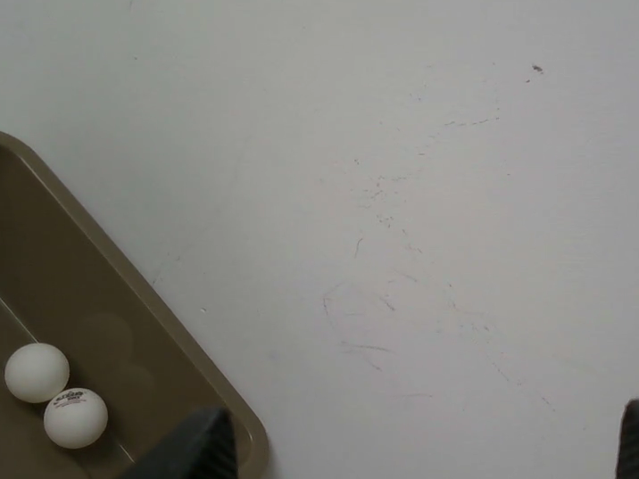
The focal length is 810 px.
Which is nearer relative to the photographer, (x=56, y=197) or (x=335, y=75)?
(x=335, y=75)

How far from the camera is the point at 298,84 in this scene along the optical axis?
0.486 meters

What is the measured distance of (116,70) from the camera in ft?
1.803

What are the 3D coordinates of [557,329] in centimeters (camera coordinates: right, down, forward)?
(13.5, 5.1, 44.8)

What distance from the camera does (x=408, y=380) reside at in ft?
1.666

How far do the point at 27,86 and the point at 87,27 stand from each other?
0.075m

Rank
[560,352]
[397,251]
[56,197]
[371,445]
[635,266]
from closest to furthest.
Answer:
[635,266] < [560,352] < [397,251] < [371,445] < [56,197]

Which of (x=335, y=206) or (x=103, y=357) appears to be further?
(x=103, y=357)

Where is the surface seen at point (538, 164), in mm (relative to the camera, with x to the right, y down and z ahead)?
(118, -41, 427)

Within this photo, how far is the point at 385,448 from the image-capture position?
1.742ft

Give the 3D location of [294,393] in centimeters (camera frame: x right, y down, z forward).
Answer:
(-1.7, 10.6, 55.6)

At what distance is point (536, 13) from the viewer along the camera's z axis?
40.5 cm

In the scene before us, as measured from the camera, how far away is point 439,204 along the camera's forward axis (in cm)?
46.3

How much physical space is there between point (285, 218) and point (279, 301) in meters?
0.058

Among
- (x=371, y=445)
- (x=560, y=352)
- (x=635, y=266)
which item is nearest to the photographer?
(x=635, y=266)

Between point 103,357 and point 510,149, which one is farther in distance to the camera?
point 103,357

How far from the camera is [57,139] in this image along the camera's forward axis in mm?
594

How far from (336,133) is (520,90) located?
116 millimetres

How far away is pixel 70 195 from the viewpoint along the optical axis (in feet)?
1.922

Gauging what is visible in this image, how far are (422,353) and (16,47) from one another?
0.350m

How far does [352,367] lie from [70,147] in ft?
0.831

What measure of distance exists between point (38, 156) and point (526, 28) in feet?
1.167

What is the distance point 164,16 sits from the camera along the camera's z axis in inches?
20.40
